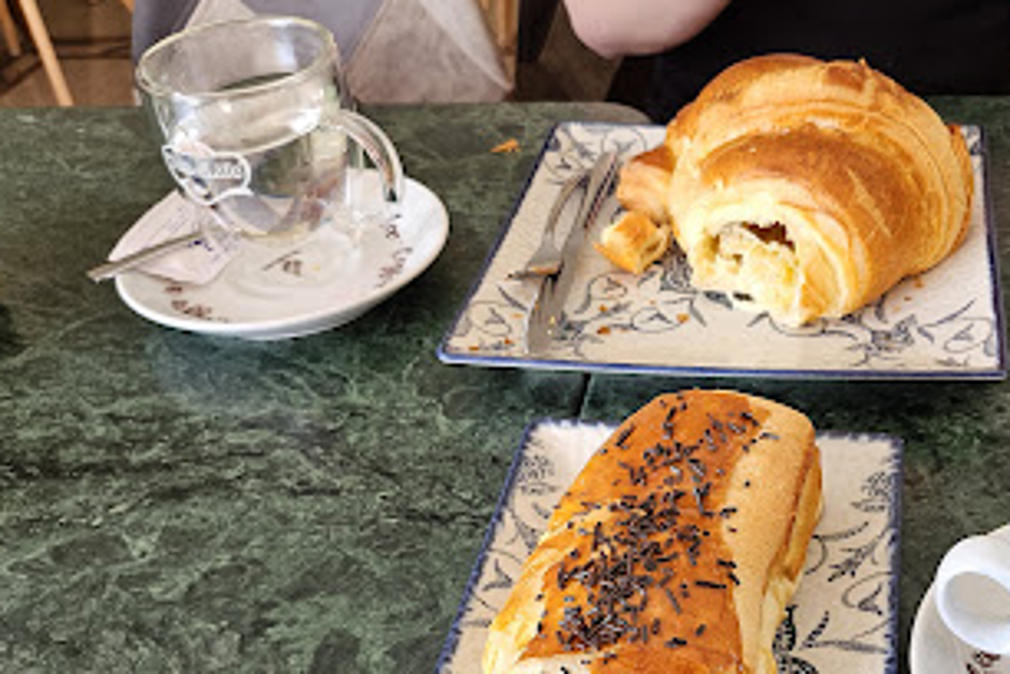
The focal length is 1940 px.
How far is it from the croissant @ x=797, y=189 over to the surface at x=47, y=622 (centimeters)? 34.8 centimeters
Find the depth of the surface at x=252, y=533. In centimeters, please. 74.1 centimeters
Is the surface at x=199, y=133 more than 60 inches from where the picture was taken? no
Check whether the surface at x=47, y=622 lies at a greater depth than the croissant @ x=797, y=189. no
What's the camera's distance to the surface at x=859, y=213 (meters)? 0.809 meters
